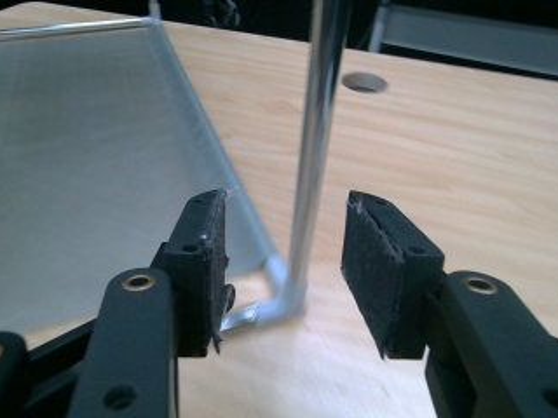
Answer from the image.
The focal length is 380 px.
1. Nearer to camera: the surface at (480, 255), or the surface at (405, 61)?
surface at (480, 255)
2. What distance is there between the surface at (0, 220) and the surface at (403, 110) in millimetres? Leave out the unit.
347
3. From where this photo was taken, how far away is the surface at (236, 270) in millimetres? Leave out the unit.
222
